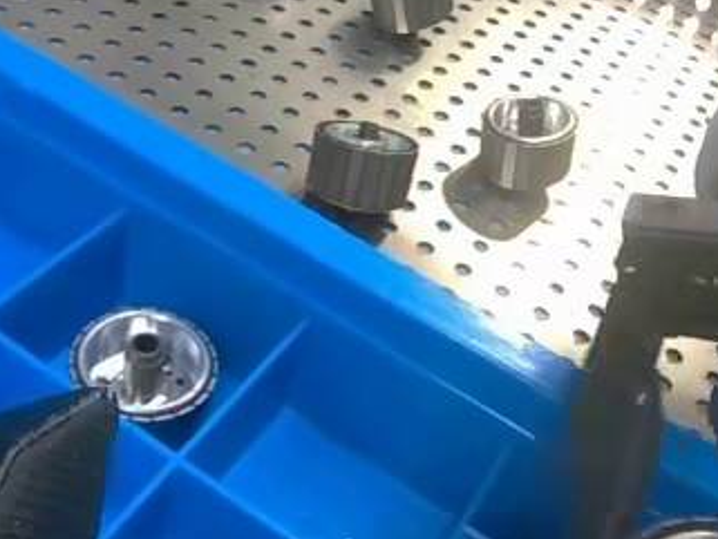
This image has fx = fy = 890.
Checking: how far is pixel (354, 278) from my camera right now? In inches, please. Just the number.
7.9
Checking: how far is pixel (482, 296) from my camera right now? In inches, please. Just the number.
11.7
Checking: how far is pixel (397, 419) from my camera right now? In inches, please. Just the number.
8.4
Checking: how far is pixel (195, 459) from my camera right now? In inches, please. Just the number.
7.4
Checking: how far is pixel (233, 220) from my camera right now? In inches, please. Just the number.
8.2
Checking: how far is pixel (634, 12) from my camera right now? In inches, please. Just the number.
18.7
